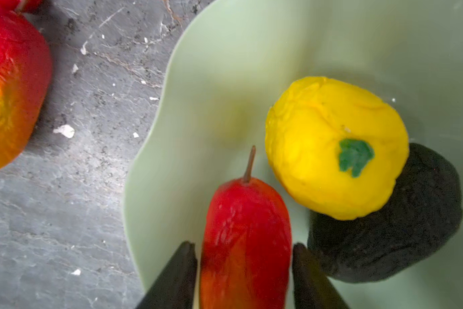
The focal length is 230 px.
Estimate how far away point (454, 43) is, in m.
0.11
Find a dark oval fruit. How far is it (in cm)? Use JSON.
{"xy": [363, 248], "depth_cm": 11.3}
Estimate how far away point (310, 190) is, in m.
0.10
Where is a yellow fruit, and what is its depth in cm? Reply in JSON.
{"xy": [336, 134], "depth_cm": 9.7}
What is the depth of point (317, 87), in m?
0.11
